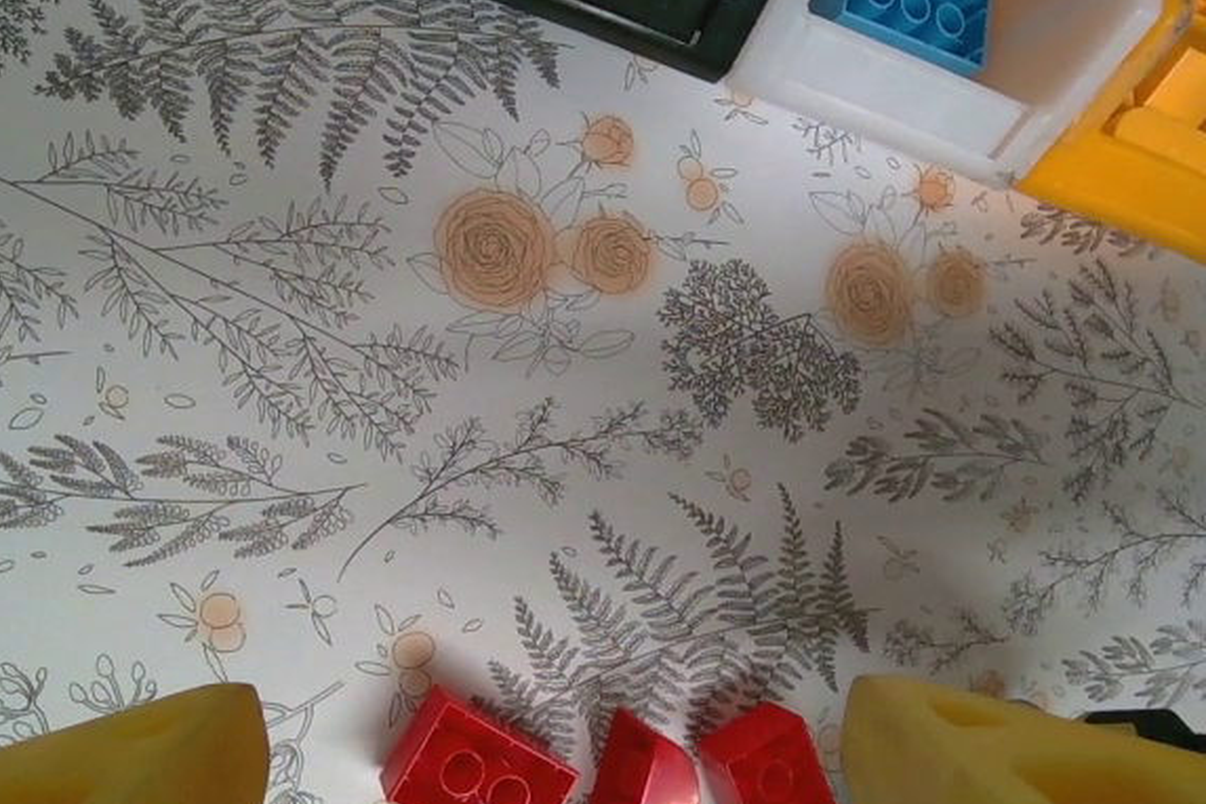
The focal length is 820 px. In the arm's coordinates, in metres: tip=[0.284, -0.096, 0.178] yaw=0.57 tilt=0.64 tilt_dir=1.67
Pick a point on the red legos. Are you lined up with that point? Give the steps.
Red legos: pixel (478, 775)
Where the gripper would land if lowered vertically: (379, 588)
Error right in the image ≈ 0.026 m
Error up in the image ≈ -0.052 m
Image right, in the arm's axes = (cos(yaw), sin(yaw)) = (cos(0.57), sin(0.57)) = (0.842, 0.540)
Image up, in the arm's axes = (-sin(yaw), cos(yaw)) = (-0.540, 0.842)
Move = error right × image right + error up × image up = 0.026 × (0.842, 0.540) + (-0.052) × (-0.540, 0.842) = (0.050, -0.030) m
Target = tip + move = (0.284, -0.096) + (0.050, -0.030) = (0.334, -0.126) m
Length of the move = √(0.050² + (-0.030)²) = 0.058 m
Lined up (within 0.02 m)? 0.058 ≥ 0.02, so no
